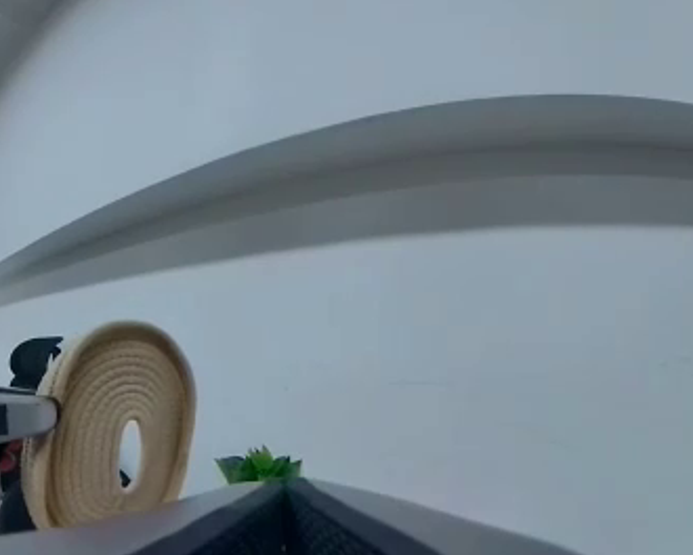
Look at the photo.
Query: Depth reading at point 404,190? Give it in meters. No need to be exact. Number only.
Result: 0.66
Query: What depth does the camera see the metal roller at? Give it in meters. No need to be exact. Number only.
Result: can't see any metal roller
